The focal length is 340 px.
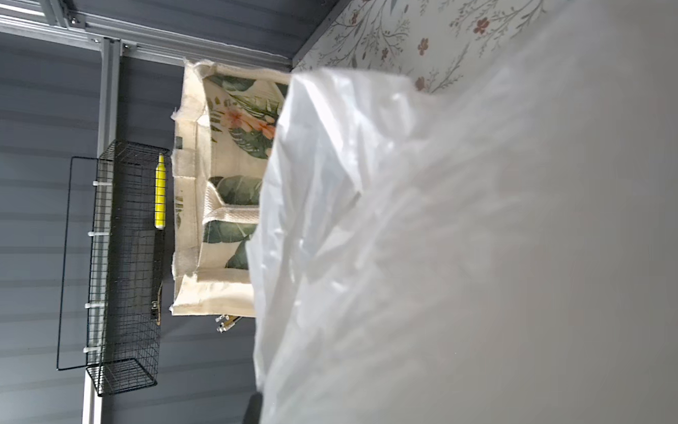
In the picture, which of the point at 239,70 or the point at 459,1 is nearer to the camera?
the point at 239,70

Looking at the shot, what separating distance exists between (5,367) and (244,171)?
59.8 cm

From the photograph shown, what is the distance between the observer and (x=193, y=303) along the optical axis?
1.206ft

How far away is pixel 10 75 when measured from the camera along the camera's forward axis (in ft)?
1.71

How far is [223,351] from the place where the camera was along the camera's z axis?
2.280 ft

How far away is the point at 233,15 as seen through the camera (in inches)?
24.56

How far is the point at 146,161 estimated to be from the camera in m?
0.62

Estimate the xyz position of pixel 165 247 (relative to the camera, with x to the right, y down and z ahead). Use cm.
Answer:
(-30.4, 5.8, 54.9)

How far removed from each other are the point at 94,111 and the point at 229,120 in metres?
0.48

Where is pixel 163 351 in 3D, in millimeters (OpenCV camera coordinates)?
(-355, 264, 630)

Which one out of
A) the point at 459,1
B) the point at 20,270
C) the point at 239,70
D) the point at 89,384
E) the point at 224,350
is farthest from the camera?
the point at 224,350

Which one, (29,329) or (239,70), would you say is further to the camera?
(29,329)

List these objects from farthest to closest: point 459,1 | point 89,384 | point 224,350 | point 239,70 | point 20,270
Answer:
point 224,350 → point 89,384 → point 20,270 → point 459,1 → point 239,70

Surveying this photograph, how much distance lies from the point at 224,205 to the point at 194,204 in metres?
0.21

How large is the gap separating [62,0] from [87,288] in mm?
485

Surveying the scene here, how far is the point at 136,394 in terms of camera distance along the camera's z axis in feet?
1.96

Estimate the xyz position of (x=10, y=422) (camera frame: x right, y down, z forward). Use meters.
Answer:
(-0.565, 0.343, 0.489)

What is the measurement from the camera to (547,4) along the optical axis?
12.09 inches

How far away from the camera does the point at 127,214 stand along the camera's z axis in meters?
0.60

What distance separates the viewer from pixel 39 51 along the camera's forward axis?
54.8cm

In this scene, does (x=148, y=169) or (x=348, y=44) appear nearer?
(x=348, y=44)

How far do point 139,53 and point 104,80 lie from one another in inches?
3.57

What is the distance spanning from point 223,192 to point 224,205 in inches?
0.64
